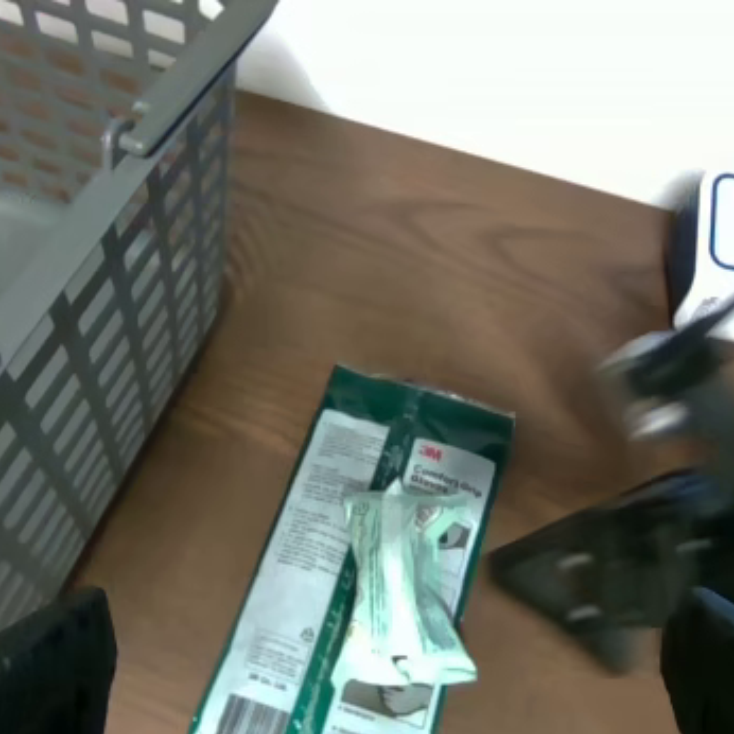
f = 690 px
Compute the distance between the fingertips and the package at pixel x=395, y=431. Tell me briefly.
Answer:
Something like 402 millimeters.
